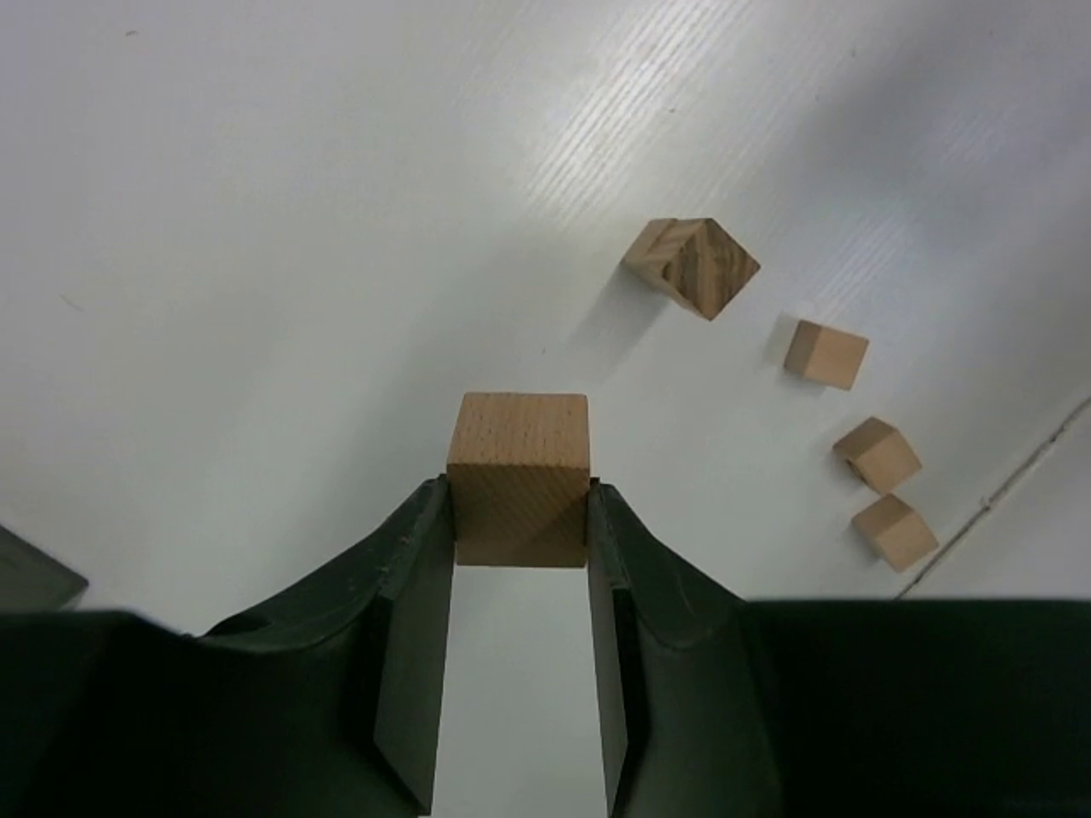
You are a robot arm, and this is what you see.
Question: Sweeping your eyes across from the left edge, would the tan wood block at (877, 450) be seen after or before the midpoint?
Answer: after

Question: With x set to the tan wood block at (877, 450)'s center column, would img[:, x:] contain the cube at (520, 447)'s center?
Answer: no

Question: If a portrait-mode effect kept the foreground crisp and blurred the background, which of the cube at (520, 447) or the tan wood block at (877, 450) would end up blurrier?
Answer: the tan wood block

